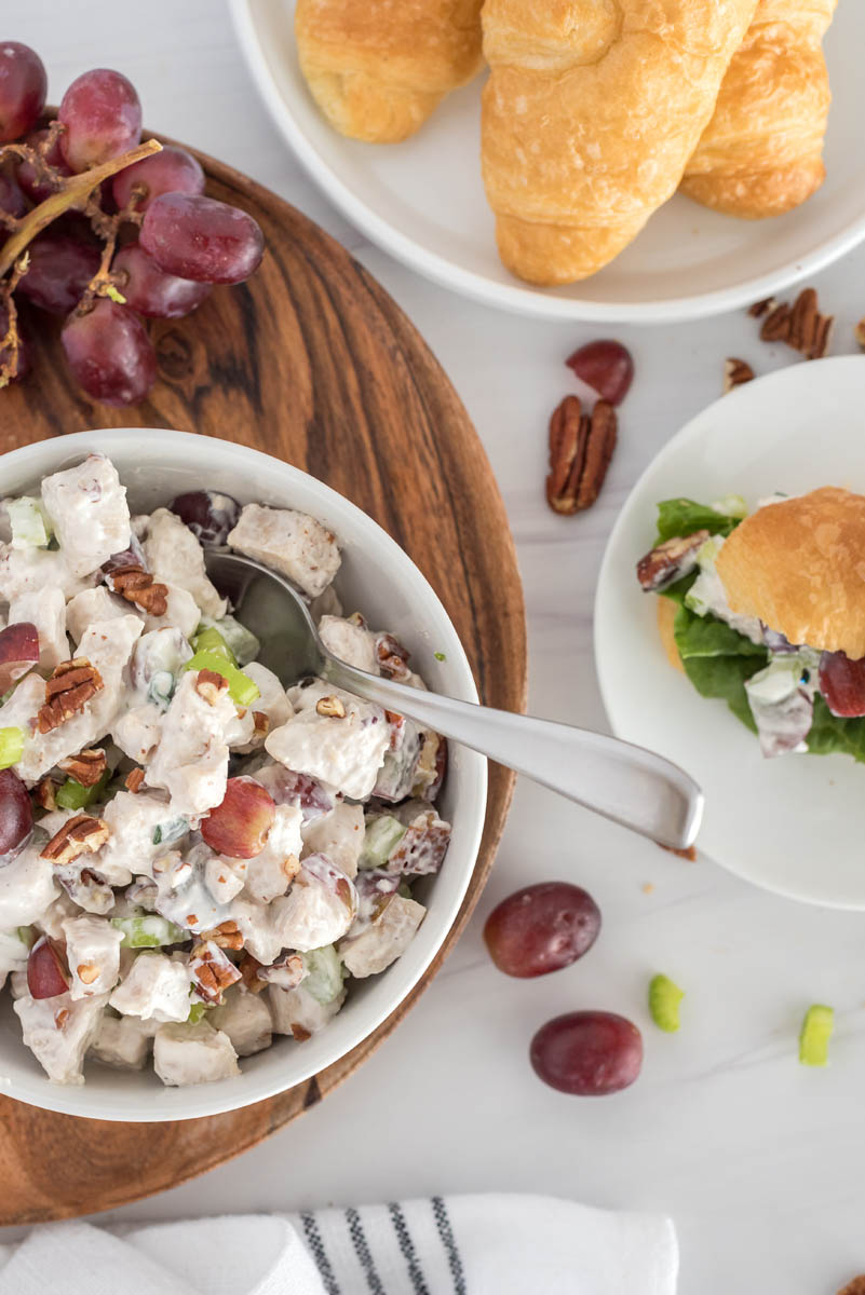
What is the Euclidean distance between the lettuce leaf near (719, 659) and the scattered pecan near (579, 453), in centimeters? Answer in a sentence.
The segment joining the lettuce leaf near (719, 659) and the scattered pecan near (579, 453) has a length of 6.9cm.
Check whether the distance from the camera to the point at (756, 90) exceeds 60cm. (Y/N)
N
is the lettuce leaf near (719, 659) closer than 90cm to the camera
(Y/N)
Y
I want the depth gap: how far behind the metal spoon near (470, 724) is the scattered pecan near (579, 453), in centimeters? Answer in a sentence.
The offset in depth of the scattered pecan near (579, 453) relative to the metal spoon near (470, 724) is 11.2cm.
